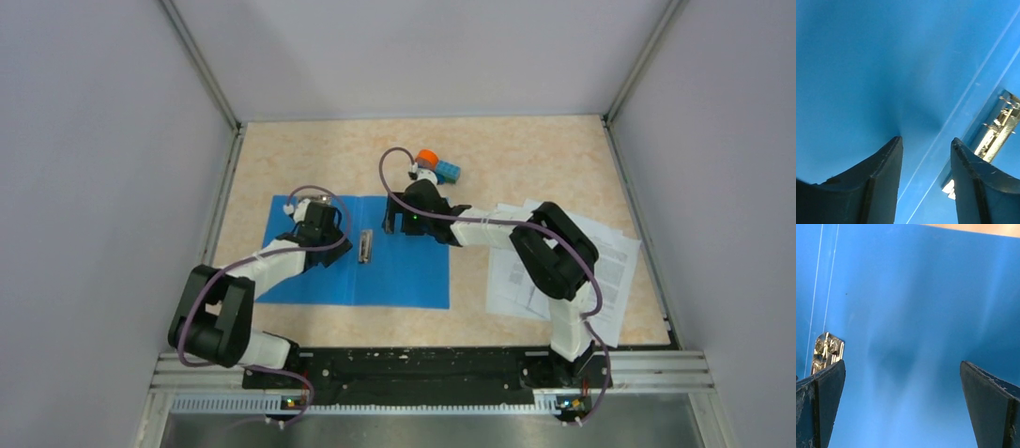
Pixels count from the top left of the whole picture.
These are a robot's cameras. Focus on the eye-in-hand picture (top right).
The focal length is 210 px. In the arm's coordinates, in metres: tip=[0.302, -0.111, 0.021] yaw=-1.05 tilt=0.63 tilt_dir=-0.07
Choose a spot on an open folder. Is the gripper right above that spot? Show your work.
Open folder: at (813, 72)
Going straight down, the gripper lands at: (921, 138)
Gap right in the picture ~ -0.064 m
Gap up in the picture ~ 0.053 m
Picture right, in the arm's axes = (cos(yaw), sin(yaw)) = (cos(-1.05), sin(-1.05)) = (0.498, -0.867)
Picture up, in the arm's axes = (-sin(yaw), cos(yaw)) = (0.867, 0.498)
Move = gap right * picture right + gap up * picture up = -0.064 * (0.498, -0.867) + 0.053 * (0.867, 0.498) = (0.014, 0.082) m
Target = tip + move = (0.302, -0.111) + (0.014, 0.082) = (0.316, -0.029) m
Distance to move = sqrt(0.014**2 + 0.082**2) = 0.083 m
Lined up (within 0.02 m)? 0.083 >= 0.02, so no
